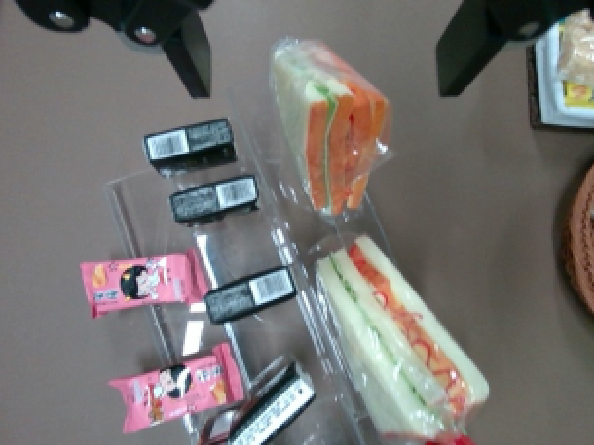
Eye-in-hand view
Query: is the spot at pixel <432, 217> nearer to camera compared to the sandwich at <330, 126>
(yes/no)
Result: No
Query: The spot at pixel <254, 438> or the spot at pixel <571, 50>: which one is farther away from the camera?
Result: I think the spot at pixel <571, 50>.
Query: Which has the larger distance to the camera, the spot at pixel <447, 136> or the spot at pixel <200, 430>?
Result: The spot at pixel <447, 136> is more distant.
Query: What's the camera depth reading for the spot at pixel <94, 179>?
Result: 0.464 m or so.
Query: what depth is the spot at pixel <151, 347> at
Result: The depth is 0.437 m.
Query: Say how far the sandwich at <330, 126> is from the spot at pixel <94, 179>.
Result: Close to 0.350 m.
